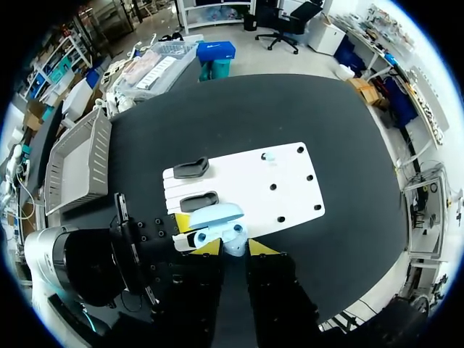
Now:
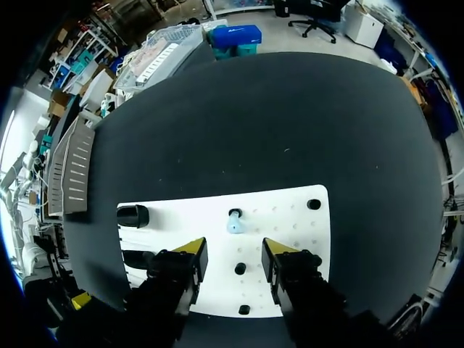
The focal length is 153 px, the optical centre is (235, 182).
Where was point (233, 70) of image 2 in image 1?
[242, 84]
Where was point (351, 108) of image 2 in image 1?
[312, 105]
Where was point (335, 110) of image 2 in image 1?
[302, 107]
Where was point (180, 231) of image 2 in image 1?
[230, 173]
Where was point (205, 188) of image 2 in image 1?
[241, 147]
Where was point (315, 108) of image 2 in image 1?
[291, 106]
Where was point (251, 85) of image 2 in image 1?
[255, 94]
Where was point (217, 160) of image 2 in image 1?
[245, 133]
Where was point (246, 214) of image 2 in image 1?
[269, 156]
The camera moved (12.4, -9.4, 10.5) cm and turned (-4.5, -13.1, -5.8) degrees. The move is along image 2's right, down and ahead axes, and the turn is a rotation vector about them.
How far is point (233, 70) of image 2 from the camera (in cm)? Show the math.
In image 1: (242, 84)
Lens distortion: too large to triangulate
Depth by eye ≈ 20.1 cm
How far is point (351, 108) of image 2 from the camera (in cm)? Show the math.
In image 1: (312, 105)
Lens distortion: too large to triangulate
Depth by eye ≈ 15.5 cm
